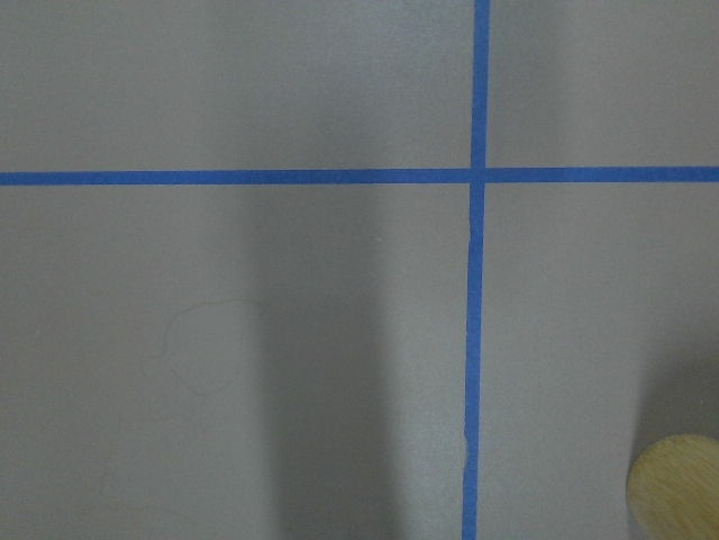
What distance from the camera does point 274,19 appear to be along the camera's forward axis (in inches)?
14.34

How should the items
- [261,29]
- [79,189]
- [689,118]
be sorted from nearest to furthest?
[689,118] < [261,29] < [79,189]

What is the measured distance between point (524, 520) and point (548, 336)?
0.130m

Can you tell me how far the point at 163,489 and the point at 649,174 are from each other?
41.5 centimetres

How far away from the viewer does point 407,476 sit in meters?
0.372

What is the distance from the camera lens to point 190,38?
37.3 cm

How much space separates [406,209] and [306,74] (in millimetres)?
118

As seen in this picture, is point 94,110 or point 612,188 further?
point 94,110

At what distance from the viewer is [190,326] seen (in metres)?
0.387

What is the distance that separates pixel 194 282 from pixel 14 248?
0.491ft

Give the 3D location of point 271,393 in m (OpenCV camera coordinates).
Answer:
(-0.066, 0.092, 0.382)

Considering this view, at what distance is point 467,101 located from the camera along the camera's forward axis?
350mm

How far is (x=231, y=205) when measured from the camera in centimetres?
37.7

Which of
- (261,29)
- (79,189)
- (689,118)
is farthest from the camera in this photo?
(79,189)

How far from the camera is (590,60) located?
339 mm

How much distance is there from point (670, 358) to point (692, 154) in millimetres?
133

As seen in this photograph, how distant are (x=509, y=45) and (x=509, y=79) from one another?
22 mm

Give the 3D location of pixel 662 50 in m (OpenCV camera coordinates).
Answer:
(0.194, -0.140, 0.332)

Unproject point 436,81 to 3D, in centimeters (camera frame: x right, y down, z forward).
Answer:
(5.1, -12.7, 35.2)

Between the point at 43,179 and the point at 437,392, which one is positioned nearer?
the point at 437,392

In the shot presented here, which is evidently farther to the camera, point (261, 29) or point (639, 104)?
point (261, 29)

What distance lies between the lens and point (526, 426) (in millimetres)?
358

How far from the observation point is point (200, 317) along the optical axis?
1.264ft
